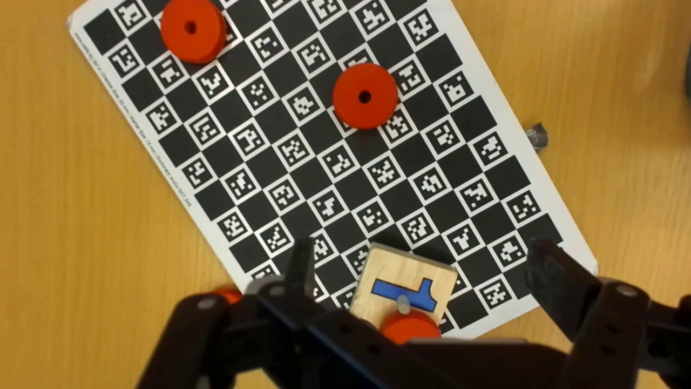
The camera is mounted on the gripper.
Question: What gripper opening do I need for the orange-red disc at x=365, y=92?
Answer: about 36 mm

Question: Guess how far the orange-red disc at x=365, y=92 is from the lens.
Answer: about 224 mm

